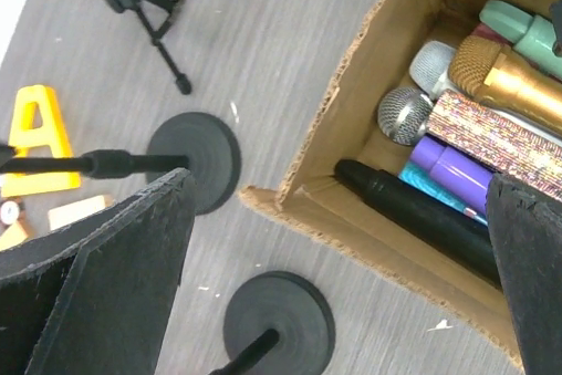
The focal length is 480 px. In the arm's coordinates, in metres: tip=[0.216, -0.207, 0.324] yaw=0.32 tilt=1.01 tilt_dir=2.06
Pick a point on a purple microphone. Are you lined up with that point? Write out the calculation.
Purple microphone: pixel (451, 168)
Spot straight below the gripper: (427, 177)
Gap right in the image ≈ 0.020 m
Gap up in the image ≈ 0.006 m
Image right, in the arm's axes = (cos(yaw), sin(yaw)) = (cos(0.32), sin(0.32)) = (0.949, 0.315)
Image up, in the arm's axes = (-sin(yaw), cos(yaw)) = (-0.315, 0.949)
Move = gap right × image right + gap up × image up = 0.020 × (0.949, 0.315) + 0.006 × (-0.315, 0.949) = (0.017, 0.012) m
Target = tip + move = (0.216, -0.207) + (0.017, 0.012) = (0.233, -0.195) m
Length of the move = √(0.017² + 0.012²) = 0.021 m
Lined up (within 0.02 m)? 0.021 ≥ 0.02, so no
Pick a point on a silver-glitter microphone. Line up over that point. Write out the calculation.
Silver-glitter microphone: pixel (406, 106)
Spot straight below the gripper: (427, 177)
Gap right in the image ≈ -0.018 m
Gap up in the image ≈ 0.059 m
Image right, in the arm's axes = (cos(yaw), sin(yaw)) = (cos(0.32), sin(0.32)) = (0.949, 0.315)
Image up, in the arm's axes = (-sin(yaw), cos(yaw)) = (-0.315, 0.949)
Move = gap right × image right + gap up × image up = -0.018 × (0.949, 0.315) + 0.059 × (-0.315, 0.949) = (-0.036, 0.050) m
Target = tip + move = (0.216, -0.207) + (-0.036, 0.050) = (0.180, -0.157) m
Length of the move = √((-0.036)² + 0.050²) = 0.062 m
Lined up already (within 0.02 m)? 0.062 ≥ 0.02, so no
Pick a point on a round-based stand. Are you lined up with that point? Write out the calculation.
Round-based stand: pixel (195, 135)
Spot straight below the gripper: (427, 177)
Gap right in the image ≈ -0.246 m
Gap up in the image ≈ 0.043 m
Image right, in the arm's axes = (cos(yaw), sin(yaw)) = (cos(0.32), sin(0.32)) = (0.949, 0.315)
Image up, in the arm's axes = (-sin(yaw), cos(yaw)) = (-0.315, 0.949)
Move = gap right × image right + gap up × image up = -0.246 × (0.949, 0.315) + 0.043 × (-0.315, 0.949) = (-0.247, -0.037) m
Target = tip + move = (0.216, -0.207) + (-0.247, -0.037) = (-0.031, -0.244) m
Length of the move = √((-0.247)² + (-0.037)²) = 0.250 m
Lined up (within 0.02 m)? 0.250 ≥ 0.02, so no
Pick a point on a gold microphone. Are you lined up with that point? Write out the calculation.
Gold microphone: pixel (491, 73)
Spot straight below the gripper: (427, 177)
Gap right in the image ≈ 0.051 m
Gap up in the image ≈ 0.076 m
Image right, in the arm's axes = (cos(yaw), sin(yaw)) = (cos(0.32), sin(0.32)) = (0.949, 0.315)
Image up, in the arm's axes = (-sin(yaw), cos(yaw)) = (-0.315, 0.949)
Move = gap right × image right + gap up × image up = 0.051 × (0.949, 0.315) + 0.076 × (-0.315, 0.949) = (0.024, 0.088) m
Target = tip + move = (0.216, -0.207) + (0.024, 0.088) = (0.240, -0.119) m
Length of the move = √(0.024² + 0.088²) = 0.091 m
Lined up (within 0.02 m)? 0.091 ≥ 0.02, so no
